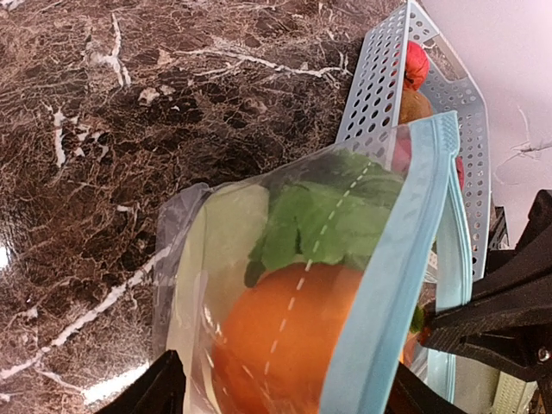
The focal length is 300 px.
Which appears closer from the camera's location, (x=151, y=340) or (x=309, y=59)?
(x=151, y=340)

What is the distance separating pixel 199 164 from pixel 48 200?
10.8cm

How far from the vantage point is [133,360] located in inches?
6.56

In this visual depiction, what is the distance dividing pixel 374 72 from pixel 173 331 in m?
0.283

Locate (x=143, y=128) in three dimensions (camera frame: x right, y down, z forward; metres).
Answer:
(-0.086, -0.055, 0.187)

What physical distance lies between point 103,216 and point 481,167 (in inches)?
16.36

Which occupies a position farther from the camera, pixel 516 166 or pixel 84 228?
pixel 516 166

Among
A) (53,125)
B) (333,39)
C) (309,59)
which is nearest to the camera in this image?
(53,125)

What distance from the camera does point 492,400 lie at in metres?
0.513

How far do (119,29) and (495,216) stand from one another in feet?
2.396

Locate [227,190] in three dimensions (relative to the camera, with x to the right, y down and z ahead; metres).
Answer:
(-0.030, -0.013, 0.212)

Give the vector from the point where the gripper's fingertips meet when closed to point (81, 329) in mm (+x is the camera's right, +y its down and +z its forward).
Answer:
(-122, 24, 60)

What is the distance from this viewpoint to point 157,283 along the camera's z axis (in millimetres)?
183

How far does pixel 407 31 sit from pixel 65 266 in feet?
1.147

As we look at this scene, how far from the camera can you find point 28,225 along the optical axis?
14.3 centimetres

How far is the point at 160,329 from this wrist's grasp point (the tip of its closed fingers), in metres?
0.119

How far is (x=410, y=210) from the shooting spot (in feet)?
0.225

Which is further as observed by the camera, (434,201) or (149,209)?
(149,209)

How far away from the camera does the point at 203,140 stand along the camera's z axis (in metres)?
0.209

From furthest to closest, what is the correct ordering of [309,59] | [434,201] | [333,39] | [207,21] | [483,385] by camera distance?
[483,385]
[333,39]
[309,59]
[207,21]
[434,201]

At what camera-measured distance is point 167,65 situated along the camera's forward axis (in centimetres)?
19.9

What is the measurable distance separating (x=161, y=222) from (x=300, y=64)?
0.197 m

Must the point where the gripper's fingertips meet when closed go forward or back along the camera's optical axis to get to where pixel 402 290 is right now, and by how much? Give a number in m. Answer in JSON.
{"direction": "back", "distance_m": 0.036}

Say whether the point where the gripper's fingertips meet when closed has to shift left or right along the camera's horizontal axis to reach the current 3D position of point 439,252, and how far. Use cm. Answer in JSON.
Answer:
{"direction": "right", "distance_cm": 5.5}

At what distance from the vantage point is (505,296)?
0.254 feet

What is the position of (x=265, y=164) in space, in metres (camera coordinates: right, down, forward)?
(-0.003, -0.035, 0.234)

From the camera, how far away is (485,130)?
33.2 centimetres
